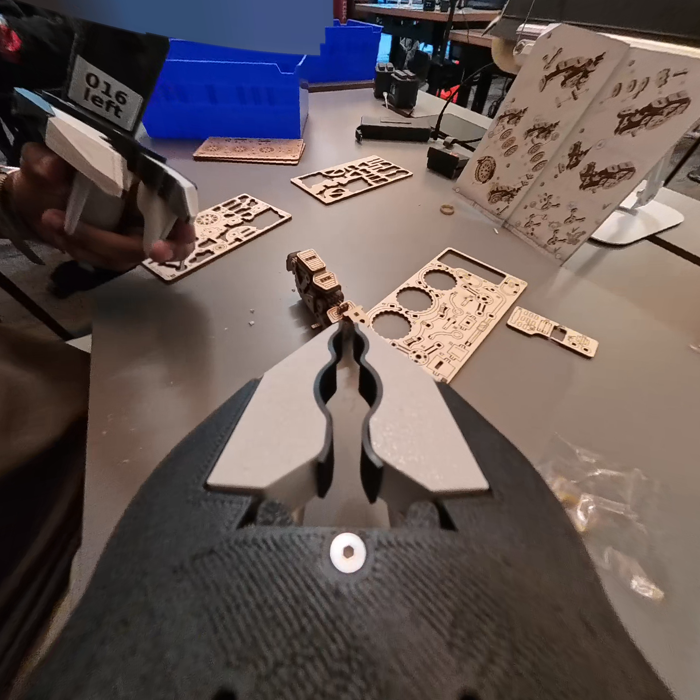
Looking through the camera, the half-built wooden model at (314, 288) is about 23.2 cm away.
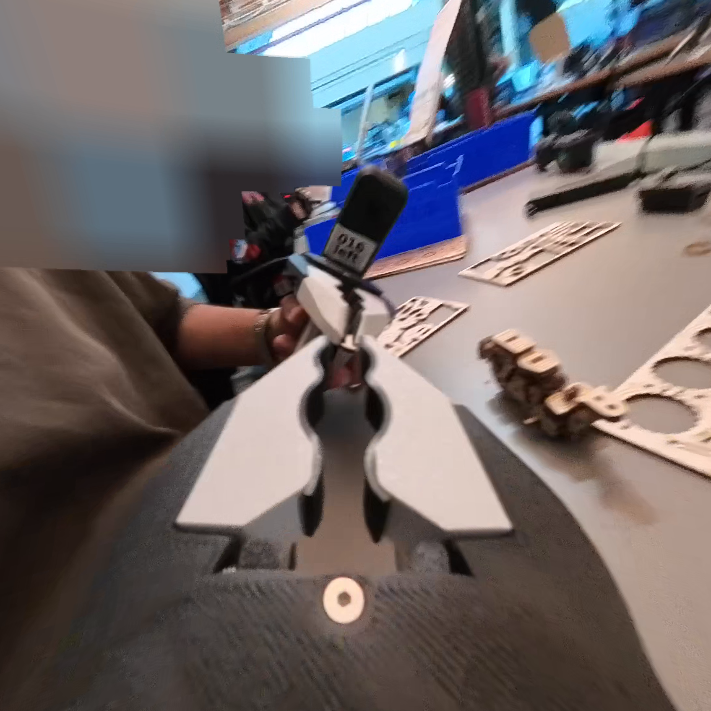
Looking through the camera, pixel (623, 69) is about 183.2 cm away.
